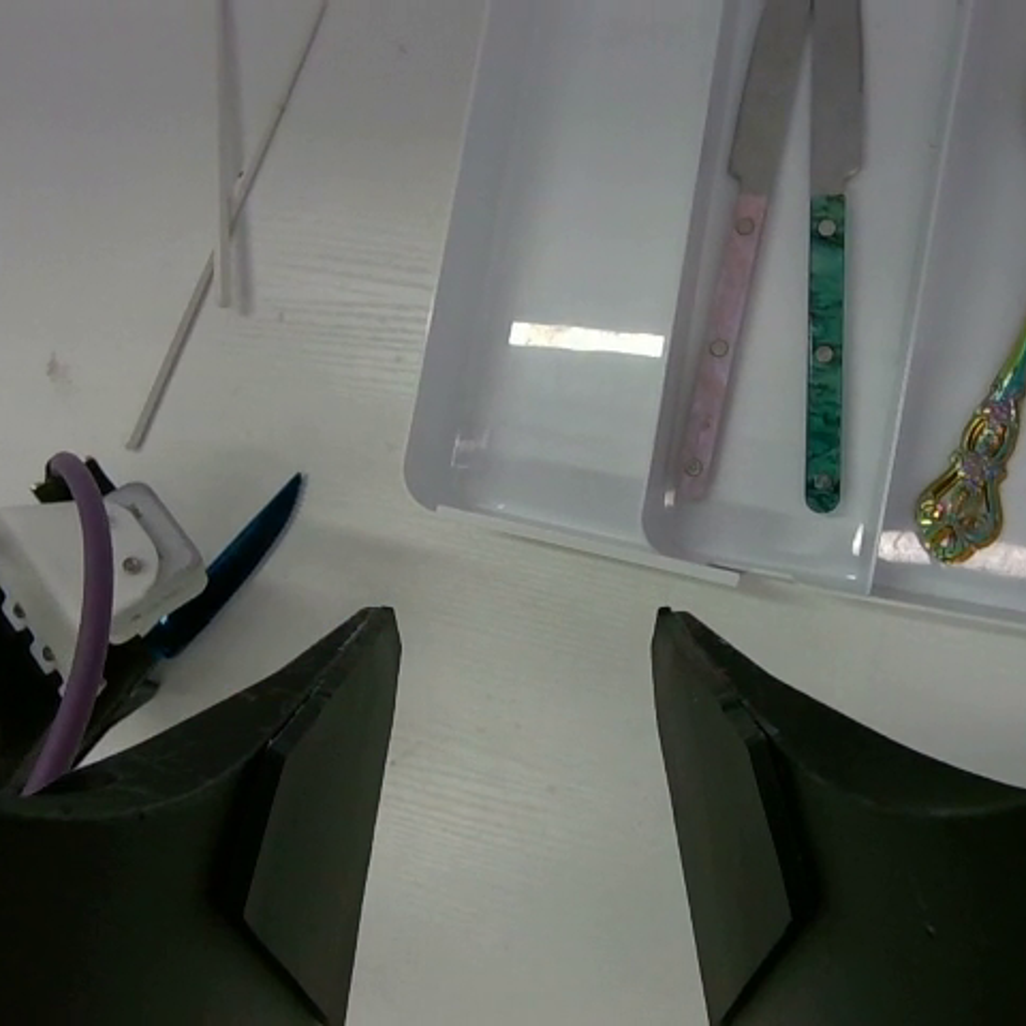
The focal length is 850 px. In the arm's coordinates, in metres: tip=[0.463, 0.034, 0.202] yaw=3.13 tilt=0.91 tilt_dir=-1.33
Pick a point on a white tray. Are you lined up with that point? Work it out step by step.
White tray: at (597, 191)
Where the gripper would land if it went straight down: (667, 572)
Error right in the picture ≈ -0.031 m
Error up in the picture ≈ 0.154 m
Picture right, in the arm's axes = (cos(yaw), sin(yaw)) = (cos(3.13), sin(3.13)) = (-1.000, 0.012)
Picture up, in the arm's axes = (-sin(yaw), cos(yaw)) = (-0.012, -1.000)
Move = error right × picture right + error up × picture up = -0.031 × (-1.000, 0.012) + 0.154 × (-0.012, -1.000) = (0.029, -0.154) m
Goal = tip + move = (0.463, 0.034) + (0.029, -0.154) = (0.492, -0.120) m
Length of the move = √(0.029² + (-0.154)²) = 0.157 m
Lined up (within 0.02 m)? 0.157 ≥ 0.02, so no
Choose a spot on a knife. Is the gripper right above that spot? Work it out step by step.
Knife: at (838, 37)
Where the gripper would land if it went straight down: (667, 572)
Error right in the picture ≈ 0.063 m
Error up in the picture ≈ 0.198 m
Picture right, in the arm's axes = (cos(yaw), sin(yaw)) = (cos(3.13), sin(3.13)) = (-1.000, 0.012)
Picture up, in the arm's axes = (-sin(yaw), cos(yaw)) = (-0.012, -1.000)
Move = error right × picture right + error up × picture up = 0.063 × (-1.000, 0.012) + 0.198 × (-0.012, -1.000) = (-0.065, -0.197) m
Goal = tip + move = (0.463, 0.034) + (-0.065, -0.197) = (0.398, -0.163) m
Length of the move = √((-0.065)² + (-0.197)²) = 0.207 m
Lined up (within 0.02 m)? 0.207 ≥ 0.02, so no
